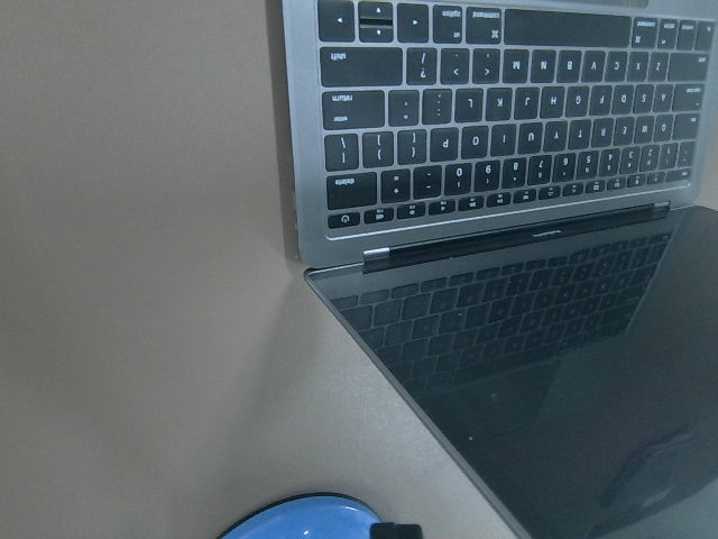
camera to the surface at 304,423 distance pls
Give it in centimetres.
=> 28.8 cm.
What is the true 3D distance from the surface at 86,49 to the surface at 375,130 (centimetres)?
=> 12.3 cm.
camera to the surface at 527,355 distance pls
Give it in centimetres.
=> 19.6 cm.
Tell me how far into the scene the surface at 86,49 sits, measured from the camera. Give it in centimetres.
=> 19.6 cm.
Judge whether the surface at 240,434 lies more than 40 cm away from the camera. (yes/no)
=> No.
